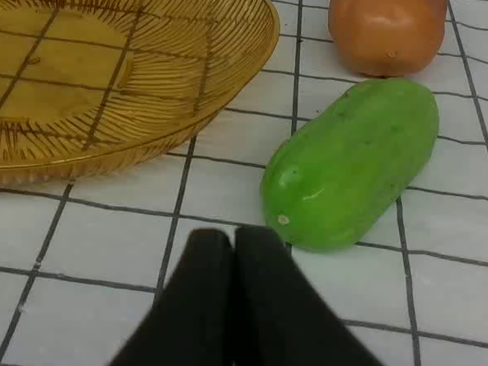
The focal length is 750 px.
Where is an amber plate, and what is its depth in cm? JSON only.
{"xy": [7, 46], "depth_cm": 40.7}
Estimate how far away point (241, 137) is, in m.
0.362
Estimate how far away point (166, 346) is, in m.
0.081
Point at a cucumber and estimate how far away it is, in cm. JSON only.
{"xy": [352, 157], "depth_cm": 29.4}
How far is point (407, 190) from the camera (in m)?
0.343
